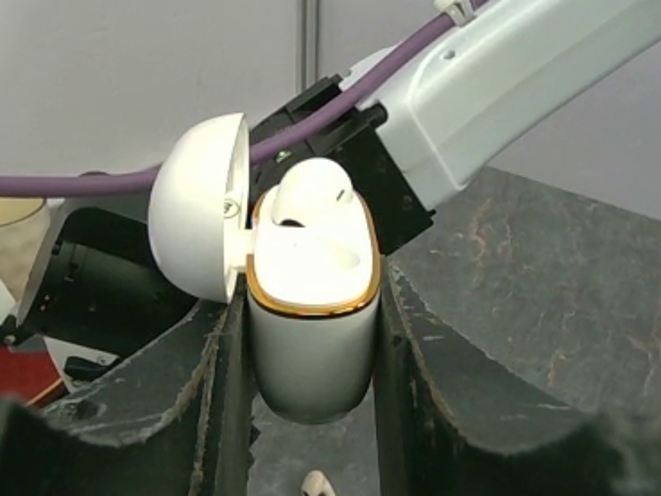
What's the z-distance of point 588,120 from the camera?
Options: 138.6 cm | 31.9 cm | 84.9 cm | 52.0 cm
84.9 cm
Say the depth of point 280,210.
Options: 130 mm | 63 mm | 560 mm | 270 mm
130 mm
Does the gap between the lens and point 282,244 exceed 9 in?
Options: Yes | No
No
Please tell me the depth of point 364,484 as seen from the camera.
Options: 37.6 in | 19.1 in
19.1 in
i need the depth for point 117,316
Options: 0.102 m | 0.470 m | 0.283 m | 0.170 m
0.283 m
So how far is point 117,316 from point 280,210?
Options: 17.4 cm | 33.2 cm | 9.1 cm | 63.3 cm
17.4 cm
